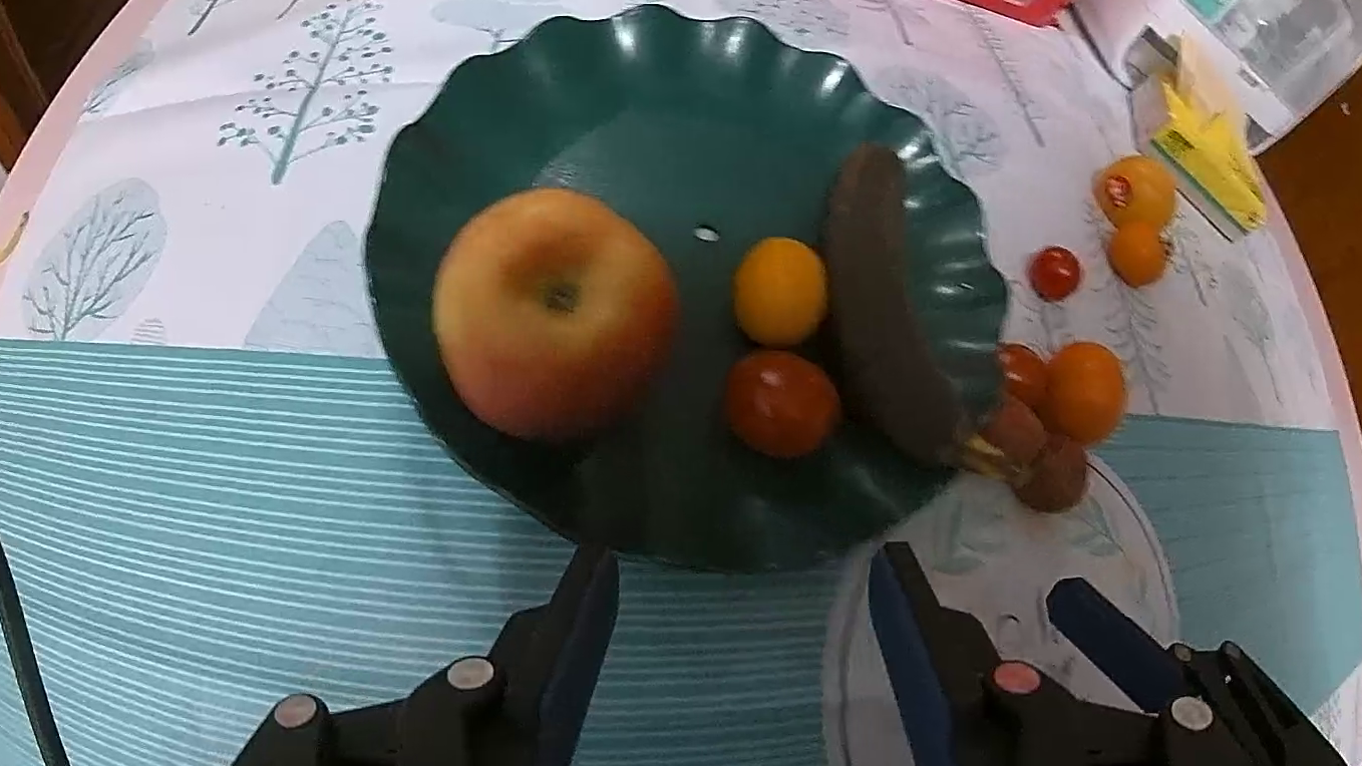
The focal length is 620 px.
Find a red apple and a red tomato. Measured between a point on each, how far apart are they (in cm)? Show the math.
Red apple: pixel (555, 316), depth ≈ 14.5 cm
Red tomato: pixel (782, 403), depth ≈ 18.6 cm
Offset in the image plane ≈ 6.2 cm
Depth offset = 18.6 − 14.5 = 4.1 cm
Distance = √(offset in the image plane² + depth offset²) = √(6.2² + 4.1²) = 7.4 cm
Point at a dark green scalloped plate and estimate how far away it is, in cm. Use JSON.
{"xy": [660, 65], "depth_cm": 24.4}
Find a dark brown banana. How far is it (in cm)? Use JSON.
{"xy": [886, 311], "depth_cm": 20.1}
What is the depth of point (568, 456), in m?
0.17
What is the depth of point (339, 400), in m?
0.17
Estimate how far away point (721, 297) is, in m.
0.22
